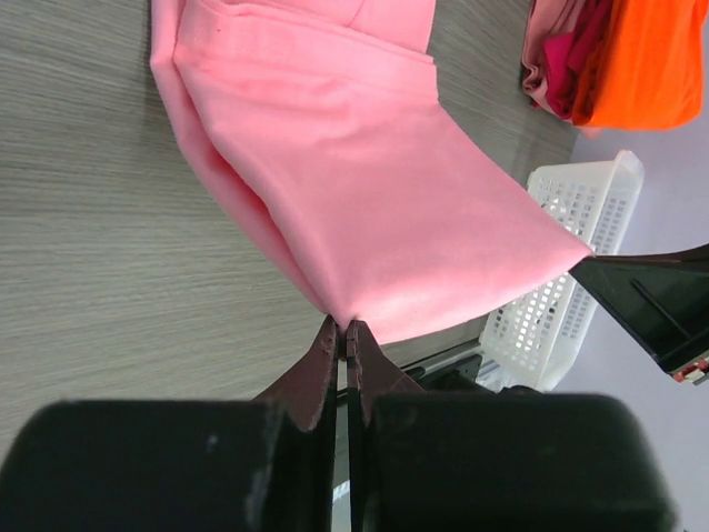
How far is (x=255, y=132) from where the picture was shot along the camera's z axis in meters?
0.207

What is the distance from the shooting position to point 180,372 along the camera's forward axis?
276mm

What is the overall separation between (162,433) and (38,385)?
0.238 meters

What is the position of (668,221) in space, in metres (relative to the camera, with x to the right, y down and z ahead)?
(0.491, -0.069, 0.674)

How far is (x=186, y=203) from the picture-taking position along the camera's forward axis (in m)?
0.242

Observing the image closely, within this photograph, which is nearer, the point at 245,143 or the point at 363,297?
the point at 363,297

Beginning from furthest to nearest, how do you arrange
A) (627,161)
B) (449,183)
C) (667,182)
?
1. (667,182)
2. (627,161)
3. (449,183)

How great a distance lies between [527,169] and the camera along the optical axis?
586 mm

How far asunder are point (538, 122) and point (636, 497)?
611mm

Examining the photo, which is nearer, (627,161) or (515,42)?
(515,42)

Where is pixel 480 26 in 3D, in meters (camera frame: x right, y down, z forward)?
(0.116, -0.220, 0.397)

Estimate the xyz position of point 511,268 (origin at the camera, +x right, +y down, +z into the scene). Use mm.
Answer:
(80, 1, 221)

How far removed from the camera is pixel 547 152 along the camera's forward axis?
2.021ft

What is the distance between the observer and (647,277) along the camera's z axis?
26.9cm

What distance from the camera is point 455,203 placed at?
24.7 cm

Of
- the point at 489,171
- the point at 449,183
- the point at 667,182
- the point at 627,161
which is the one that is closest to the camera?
the point at 449,183

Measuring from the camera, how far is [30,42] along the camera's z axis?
17.2cm

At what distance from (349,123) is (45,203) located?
162 millimetres

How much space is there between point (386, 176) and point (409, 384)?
17.3 centimetres

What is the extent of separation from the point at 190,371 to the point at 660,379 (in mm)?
708

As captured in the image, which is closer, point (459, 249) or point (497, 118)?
point (459, 249)

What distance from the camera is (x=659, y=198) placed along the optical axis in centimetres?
67.9

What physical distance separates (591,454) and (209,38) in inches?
9.14
